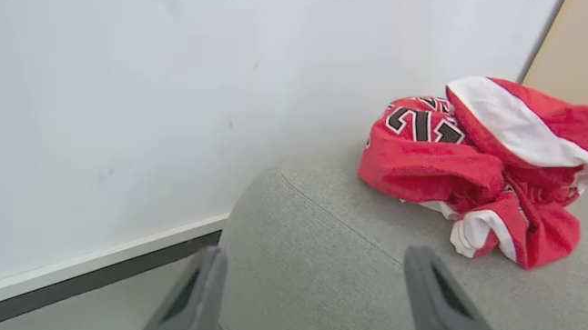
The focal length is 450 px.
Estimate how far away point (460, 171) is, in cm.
38.8
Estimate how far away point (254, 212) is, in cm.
49.4
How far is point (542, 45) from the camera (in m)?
1.537
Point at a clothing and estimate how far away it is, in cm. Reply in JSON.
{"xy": [491, 154], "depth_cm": 41.4}
